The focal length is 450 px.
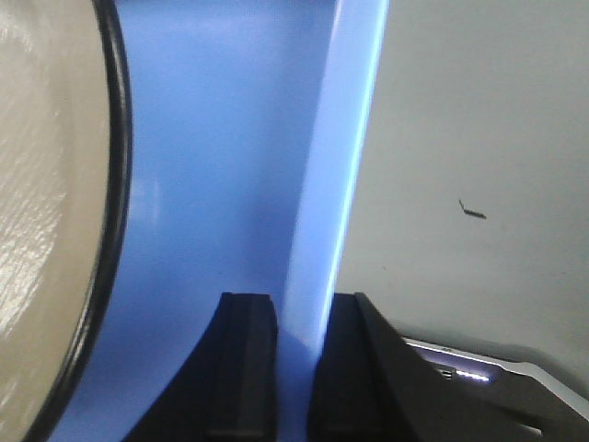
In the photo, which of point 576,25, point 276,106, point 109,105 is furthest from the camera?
point 576,25

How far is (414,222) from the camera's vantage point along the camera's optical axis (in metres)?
1.117

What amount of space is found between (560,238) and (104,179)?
1027 mm

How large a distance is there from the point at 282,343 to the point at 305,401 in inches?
0.47

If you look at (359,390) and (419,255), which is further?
(419,255)

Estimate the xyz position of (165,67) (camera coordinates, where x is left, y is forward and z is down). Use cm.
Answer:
(5.9, 21.1, -6.4)

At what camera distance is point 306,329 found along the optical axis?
97mm

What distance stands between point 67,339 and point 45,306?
0.020 metres

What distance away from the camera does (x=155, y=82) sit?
208 mm

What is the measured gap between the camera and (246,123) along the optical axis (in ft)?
0.706

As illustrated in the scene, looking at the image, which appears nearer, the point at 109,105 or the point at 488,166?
the point at 109,105

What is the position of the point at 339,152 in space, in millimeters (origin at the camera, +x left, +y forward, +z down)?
(-13, 129, -15)

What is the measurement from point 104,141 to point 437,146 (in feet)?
3.452

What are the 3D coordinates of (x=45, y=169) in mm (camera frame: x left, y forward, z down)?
(85, 159, -13)

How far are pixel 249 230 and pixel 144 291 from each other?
0.057m

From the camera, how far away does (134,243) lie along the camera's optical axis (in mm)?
207

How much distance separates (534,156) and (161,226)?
97.4 cm

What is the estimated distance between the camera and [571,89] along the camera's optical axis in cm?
97.1

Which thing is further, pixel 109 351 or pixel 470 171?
pixel 470 171

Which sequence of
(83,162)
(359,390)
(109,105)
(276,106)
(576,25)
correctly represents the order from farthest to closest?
(576,25)
(276,106)
(83,162)
(109,105)
(359,390)

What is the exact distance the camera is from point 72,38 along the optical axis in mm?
137

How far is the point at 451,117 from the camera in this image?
3.588 ft

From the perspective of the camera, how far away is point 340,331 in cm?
9.6
